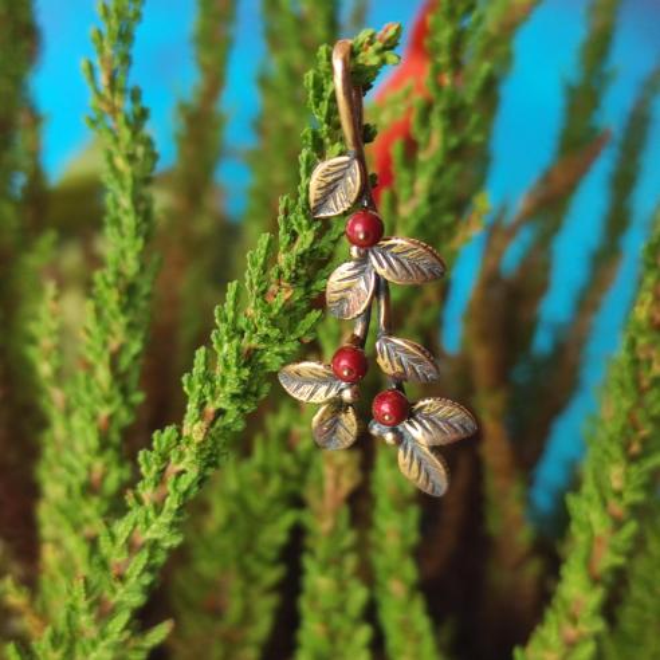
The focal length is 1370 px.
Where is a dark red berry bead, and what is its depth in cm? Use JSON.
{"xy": [364, 228], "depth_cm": 14.5}
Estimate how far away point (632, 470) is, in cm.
16.4
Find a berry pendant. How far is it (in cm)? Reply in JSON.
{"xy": [356, 306], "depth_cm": 14.8}
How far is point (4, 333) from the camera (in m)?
0.219
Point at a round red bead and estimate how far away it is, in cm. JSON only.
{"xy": [350, 364], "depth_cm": 15.1}
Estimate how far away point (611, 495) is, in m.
0.166
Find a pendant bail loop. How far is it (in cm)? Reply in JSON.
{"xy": [348, 99], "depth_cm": 14.0}
